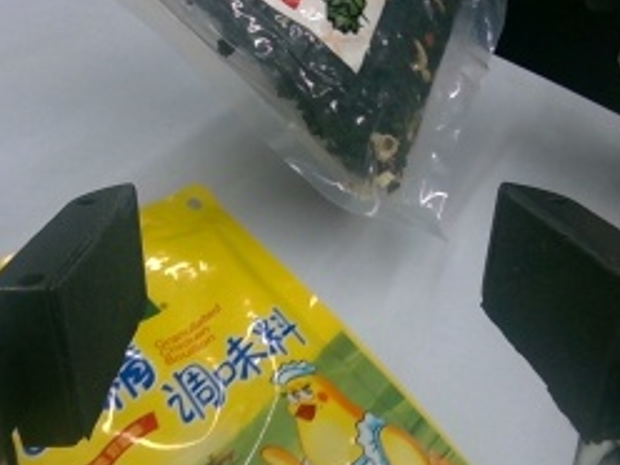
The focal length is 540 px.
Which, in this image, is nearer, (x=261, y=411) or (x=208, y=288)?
(x=261, y=411)

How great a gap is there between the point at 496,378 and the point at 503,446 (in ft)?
0.103

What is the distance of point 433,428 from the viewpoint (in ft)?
0.662

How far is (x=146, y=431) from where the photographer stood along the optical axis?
0.553ft

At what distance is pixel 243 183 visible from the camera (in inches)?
11.34

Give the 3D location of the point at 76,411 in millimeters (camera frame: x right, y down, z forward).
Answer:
(-34, 26, 75)

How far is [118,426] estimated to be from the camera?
0.168 m

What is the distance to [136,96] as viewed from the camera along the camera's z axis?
1.051 feet

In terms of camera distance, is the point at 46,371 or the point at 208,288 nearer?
the point at 46,371

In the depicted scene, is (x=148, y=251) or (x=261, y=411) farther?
(x=148, y=251)

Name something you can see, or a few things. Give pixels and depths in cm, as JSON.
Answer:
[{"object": "yellow chicken-seasoning pouch", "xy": [253, 426], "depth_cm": 17.4}]

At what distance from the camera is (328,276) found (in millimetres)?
257

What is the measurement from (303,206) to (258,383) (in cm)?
12.2

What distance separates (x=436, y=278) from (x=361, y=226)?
47 mm

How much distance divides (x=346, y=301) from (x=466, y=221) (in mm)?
104

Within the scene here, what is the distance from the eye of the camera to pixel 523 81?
471 mm

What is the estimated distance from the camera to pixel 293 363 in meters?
0.195

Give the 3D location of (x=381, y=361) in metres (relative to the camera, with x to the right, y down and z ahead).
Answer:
(0.030, 0.055, 0.230)
